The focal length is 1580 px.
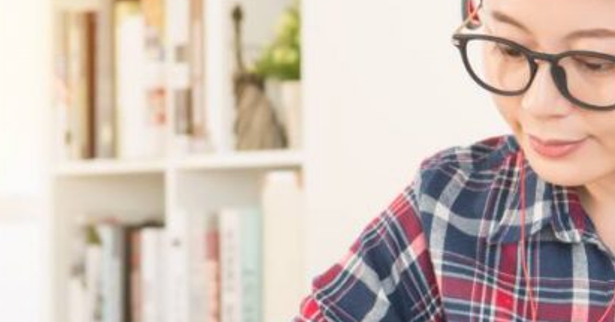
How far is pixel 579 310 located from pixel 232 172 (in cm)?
155

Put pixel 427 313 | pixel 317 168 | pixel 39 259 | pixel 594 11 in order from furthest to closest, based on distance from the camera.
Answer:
1. pixel 39 259
2. pixel 317 168
3. pixel 427 313
4. pixel 594 11

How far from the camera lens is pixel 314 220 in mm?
2713

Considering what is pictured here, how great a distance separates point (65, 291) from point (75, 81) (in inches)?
16.8

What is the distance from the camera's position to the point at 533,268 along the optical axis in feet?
5.33

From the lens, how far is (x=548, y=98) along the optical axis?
1.43 metres

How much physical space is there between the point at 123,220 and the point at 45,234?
0.56ft

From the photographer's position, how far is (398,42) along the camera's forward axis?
2.77m

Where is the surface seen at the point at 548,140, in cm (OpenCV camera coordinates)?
(22, -2, 147)

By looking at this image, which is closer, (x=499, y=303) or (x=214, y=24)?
(x=499, y=303)

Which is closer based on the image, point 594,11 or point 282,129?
point 594,11

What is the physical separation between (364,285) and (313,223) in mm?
1058

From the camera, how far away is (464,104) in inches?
112

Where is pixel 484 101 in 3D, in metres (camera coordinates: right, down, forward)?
(0.32, -0.11, 2.85)

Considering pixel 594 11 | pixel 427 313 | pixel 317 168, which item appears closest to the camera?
pixel 594 11

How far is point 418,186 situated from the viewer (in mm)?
1698

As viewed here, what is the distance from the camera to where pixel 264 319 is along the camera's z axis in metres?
2.87

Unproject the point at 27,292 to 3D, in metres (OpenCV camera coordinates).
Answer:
(-0.60, 0.28, 3.36)

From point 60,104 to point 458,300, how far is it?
5.73 ft

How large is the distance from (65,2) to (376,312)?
180 cm

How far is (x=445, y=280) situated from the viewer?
1.65 metres

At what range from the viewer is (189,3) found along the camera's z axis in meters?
2.97
